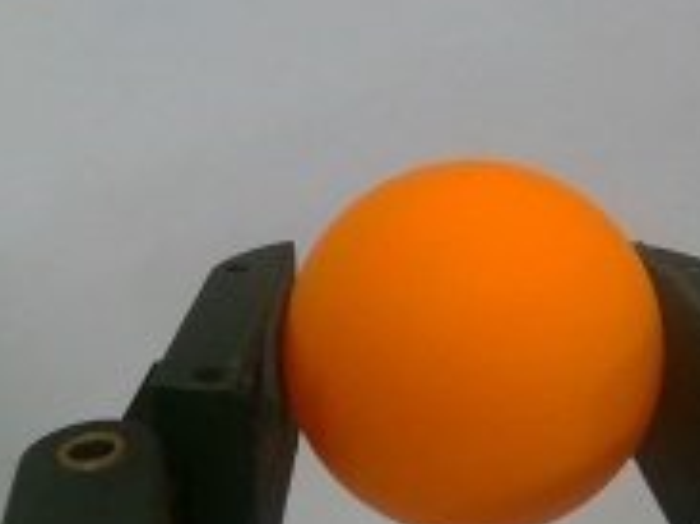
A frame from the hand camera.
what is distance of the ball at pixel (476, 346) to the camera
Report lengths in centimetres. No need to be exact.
Maybe 8 cm.

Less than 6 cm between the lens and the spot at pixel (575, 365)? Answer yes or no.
No.

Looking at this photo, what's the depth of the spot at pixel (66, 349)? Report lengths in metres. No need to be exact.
It's about 0.24 m away.

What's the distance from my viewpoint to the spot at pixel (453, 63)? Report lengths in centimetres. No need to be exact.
33 cm from the camera.

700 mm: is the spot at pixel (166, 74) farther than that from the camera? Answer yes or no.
No.

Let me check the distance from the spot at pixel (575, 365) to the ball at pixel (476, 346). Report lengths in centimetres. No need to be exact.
Roughly 1 cm.

